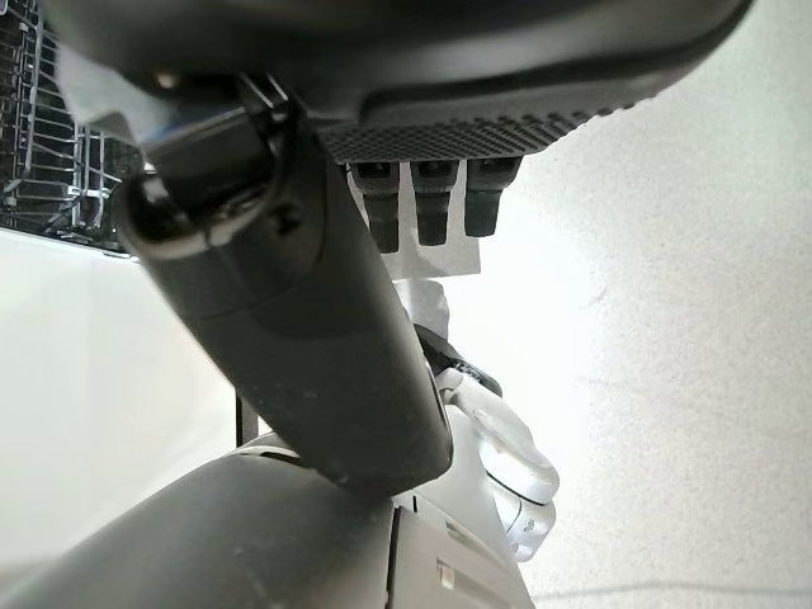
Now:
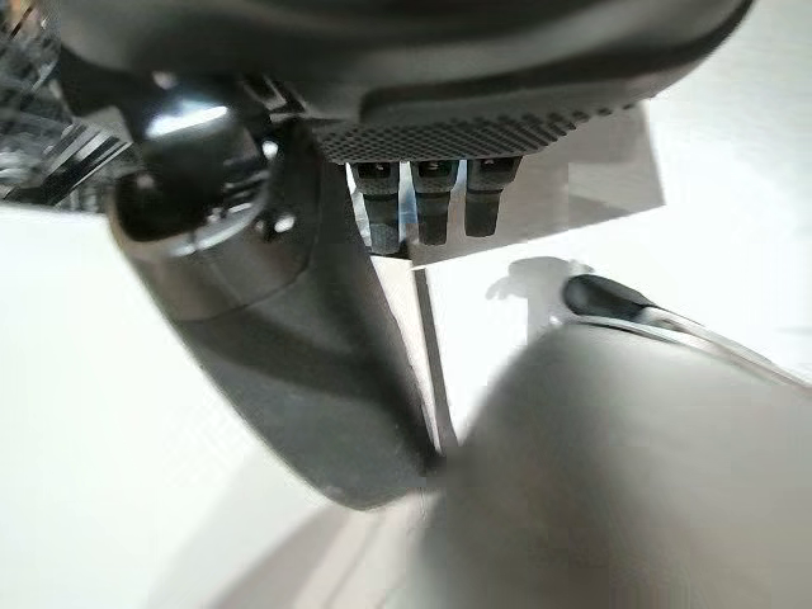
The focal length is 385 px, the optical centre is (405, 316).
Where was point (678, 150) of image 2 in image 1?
[503, 233]
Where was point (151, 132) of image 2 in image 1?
on the gripper
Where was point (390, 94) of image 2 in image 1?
on the gripper
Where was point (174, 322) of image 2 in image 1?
on the gripper
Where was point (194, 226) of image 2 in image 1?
on the gripper
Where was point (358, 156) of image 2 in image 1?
on the gripper
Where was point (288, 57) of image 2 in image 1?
on the gripper
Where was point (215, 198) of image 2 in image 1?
on the gripper
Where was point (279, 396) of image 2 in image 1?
on the gripper
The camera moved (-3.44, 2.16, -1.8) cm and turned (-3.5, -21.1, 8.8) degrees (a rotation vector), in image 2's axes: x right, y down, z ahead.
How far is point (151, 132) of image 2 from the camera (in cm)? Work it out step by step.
In image 1: it moves with the camera, so can't triangulate
Estimated depth ~ 4.9 cm
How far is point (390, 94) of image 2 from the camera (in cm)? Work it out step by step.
In image 1: it moves with the camera, so can't triangulate
Estimated depth ~ 5.4 cm
